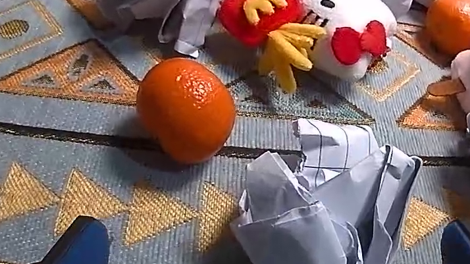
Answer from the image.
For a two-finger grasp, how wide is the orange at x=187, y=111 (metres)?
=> To fit around the orange at x=187, y=111, the fingers should spread 0.037 m.
